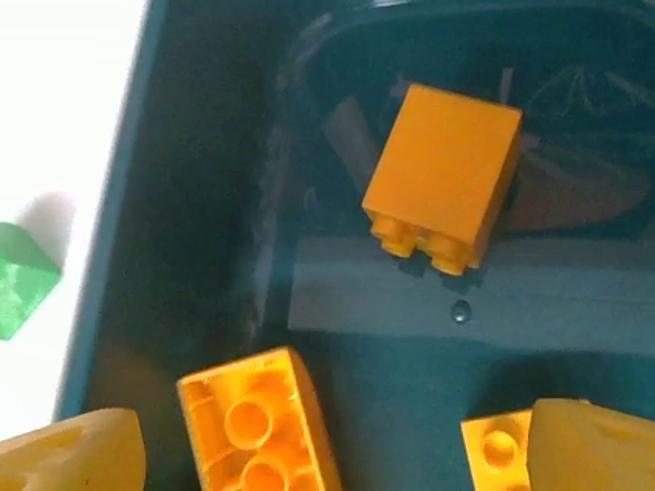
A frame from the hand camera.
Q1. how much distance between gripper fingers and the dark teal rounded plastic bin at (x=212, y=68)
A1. ~4.9 in

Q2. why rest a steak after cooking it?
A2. Resting lets the juices settle back into the meat so less runs out when you cut it.

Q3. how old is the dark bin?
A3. Can't tell from a photo.

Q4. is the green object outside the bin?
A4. Yes, it's outside.

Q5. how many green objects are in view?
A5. There is one green object in view.

